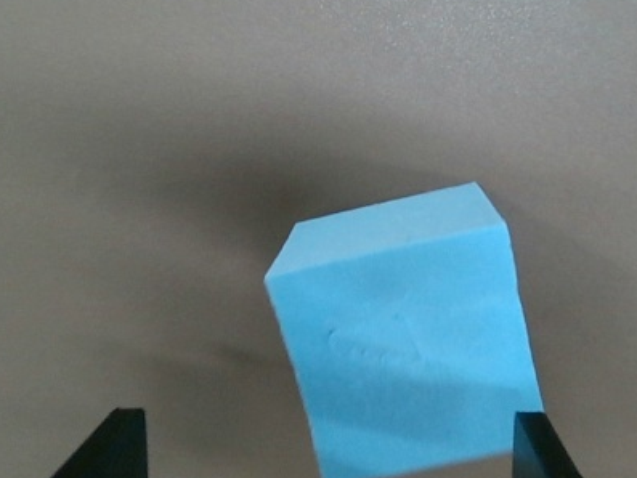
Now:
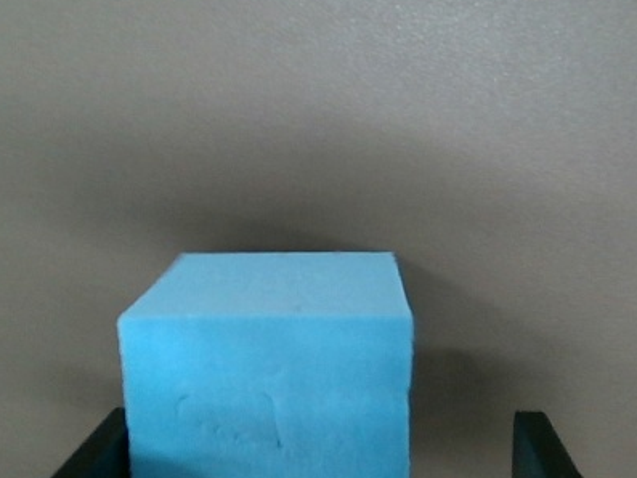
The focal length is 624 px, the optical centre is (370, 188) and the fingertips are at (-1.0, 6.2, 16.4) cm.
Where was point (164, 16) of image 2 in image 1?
out of view
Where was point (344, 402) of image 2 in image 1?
[465, 308]
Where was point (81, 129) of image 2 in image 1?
[198, 100]
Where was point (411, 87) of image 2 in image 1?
[499, 60]
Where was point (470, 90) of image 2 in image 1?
[553, 62]
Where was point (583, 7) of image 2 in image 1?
out of view
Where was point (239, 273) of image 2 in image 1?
[349, 225]
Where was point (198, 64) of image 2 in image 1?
[306, 40]
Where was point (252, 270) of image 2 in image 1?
[359, 220]
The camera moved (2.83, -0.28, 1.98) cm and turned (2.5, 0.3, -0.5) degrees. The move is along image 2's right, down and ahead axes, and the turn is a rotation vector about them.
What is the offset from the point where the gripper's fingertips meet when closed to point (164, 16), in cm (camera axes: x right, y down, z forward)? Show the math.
In image 1: out of view, so can't triangulate
Depth by eye ~ 17.5 cm
Right of the camera = (x - centre x) * depth / focal length = (164 - 370) * 17.5 / 624 = -5.8 cm
Down from the camera = (y - centre y) * depth / focal length = (16 - 188) * 17.5 / 624 = -4.8 cm
Offset = (right, down, depth) - fingertips = (-5.8, -4.8, 17.5) - (-1.0, 6.2, 16.4) = (-4.8, -11.0, 1.1) cm
Is that point where the fingertips would close? no
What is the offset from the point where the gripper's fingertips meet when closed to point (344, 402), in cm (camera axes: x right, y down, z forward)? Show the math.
In image 1: (465, 308)
Lens distortion: small
Corrected for the turn = (465, 308) rotated by (-2.5, -0.3, 0.5) degrees = (461, 337)
Shift in x = 461 - 344 = 117 px
Pixels from centre = 461 - 370 = 91 px
Depth = (focal length * move right - pixels from centre * move ahead) / shift = (624 * 2.83 - 91 * 1.98) / 117 = (1765.92 - 180.18) / 117 = 1585.74 / 117 = 13.6 cm
Right of the camera = (x - centre x) * depth / focal length = (344 - 370) * 13.6 / 624 = -0.6 cm
Down from the camera = (y - centre y) * depth / focal length = (402 - 188) * 13.6 / 624 = 4.7 cm
Offset = (right, down, depth) - fingertips = (-0.6, 4.7, 13.6) - (-1.0, 6.2, 16.4) = (0.4, -1.5, -2.8) cm
Is that point where the fingertips would close? maybe
